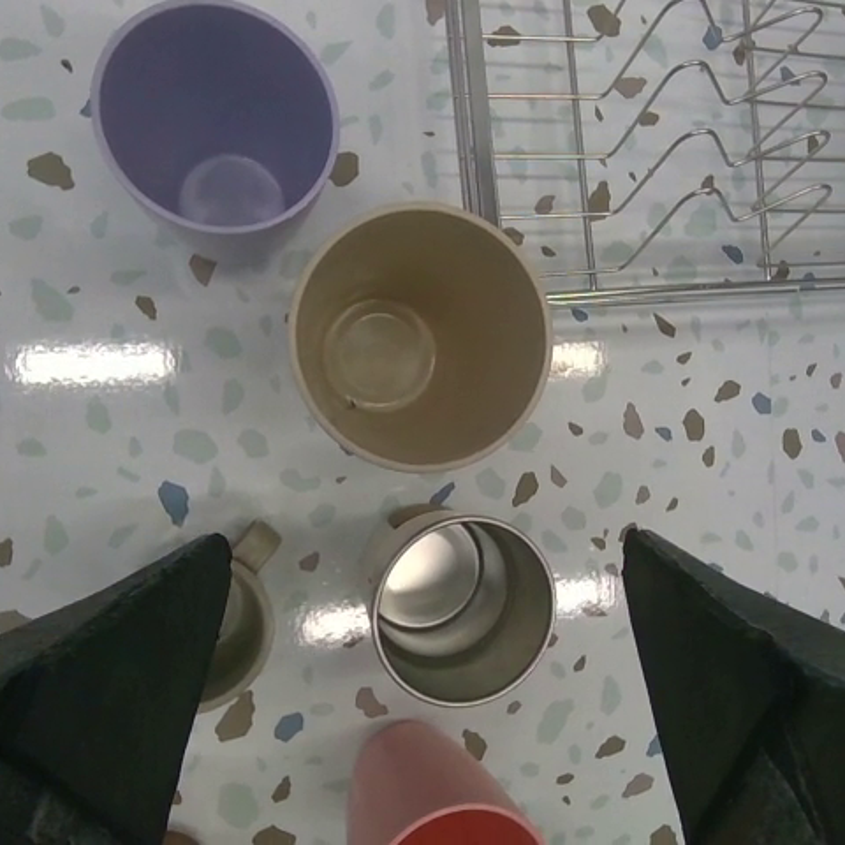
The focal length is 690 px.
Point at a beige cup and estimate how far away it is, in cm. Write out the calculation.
Location: (245, 638)
Endpoints: (229, 701), (267, 526)
Size in pixels = √((267 - 229)² + (701 - 526)²) = 179 px
Real size ≈ 7.3 cm
Depth = focal length × real size / size in pixels = 690 × 7.3 / 179 = 28.1 cm
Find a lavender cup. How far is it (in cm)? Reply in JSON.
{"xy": [213, 106], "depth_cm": 27.8}
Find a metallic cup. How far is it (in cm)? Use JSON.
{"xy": [460, 585], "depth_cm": 36.0}
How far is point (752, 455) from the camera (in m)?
0.413
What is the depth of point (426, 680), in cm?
29.5
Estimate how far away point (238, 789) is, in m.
0.331
